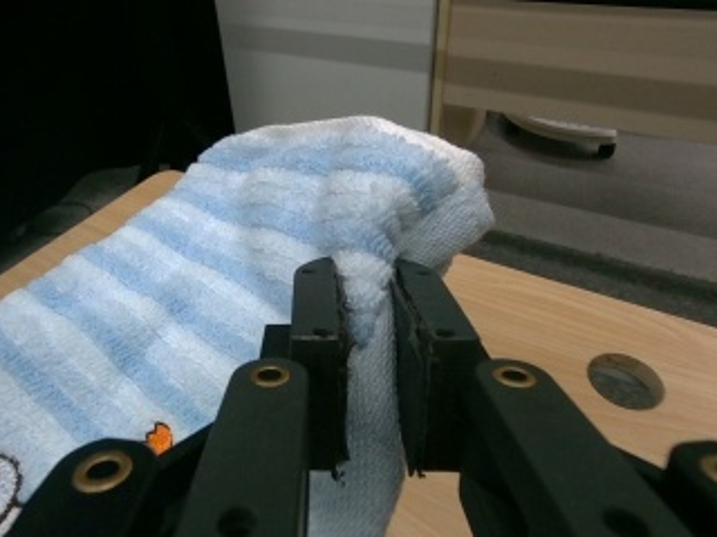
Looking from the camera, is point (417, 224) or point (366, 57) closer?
point (417, 224)

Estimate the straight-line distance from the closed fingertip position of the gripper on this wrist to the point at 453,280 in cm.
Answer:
34.4

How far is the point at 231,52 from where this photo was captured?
1.509m

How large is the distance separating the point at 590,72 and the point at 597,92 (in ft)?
0.170

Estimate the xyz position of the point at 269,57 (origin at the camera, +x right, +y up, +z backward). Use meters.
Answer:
(-0.272, 0.647, -1.467)

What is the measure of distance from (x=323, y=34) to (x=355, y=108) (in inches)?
8.83

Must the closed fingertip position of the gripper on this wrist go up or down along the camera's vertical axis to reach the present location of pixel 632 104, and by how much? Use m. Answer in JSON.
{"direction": "up", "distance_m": 0.393}

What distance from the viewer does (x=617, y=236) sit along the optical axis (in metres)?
1.418

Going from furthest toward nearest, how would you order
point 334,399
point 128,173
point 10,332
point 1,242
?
point 128,173
point 1,242
point 10,332
point 334,399

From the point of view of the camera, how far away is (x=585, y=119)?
1255mm

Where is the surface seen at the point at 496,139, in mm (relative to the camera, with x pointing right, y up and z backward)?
(510, 481, -1860)

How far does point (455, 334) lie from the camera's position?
0.075m

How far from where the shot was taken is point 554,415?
6.1cm

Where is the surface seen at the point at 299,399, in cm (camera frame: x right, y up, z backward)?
(-0.8, -1.7, -6.3)

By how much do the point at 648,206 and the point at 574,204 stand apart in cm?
21.0

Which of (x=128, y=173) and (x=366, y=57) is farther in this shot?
(x=128, y=173)

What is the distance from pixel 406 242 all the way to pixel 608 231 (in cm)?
148.3

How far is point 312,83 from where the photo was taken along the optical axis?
1.469 meters

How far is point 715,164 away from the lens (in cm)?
169.3

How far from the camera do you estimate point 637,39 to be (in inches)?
43.75

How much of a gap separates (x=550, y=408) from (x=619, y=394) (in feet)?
1.119

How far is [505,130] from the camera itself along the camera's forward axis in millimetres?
1907

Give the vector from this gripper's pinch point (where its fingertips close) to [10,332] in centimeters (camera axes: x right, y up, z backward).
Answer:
(-8.6, -0.9, 0.0)

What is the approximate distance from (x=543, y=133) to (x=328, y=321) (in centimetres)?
184.9

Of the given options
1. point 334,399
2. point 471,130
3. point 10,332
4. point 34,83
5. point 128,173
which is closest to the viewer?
point 334,399

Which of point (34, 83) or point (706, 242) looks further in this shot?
point (706, 242)

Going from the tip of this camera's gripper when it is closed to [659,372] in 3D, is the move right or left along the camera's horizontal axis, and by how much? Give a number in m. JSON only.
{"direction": "right", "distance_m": 0.218}
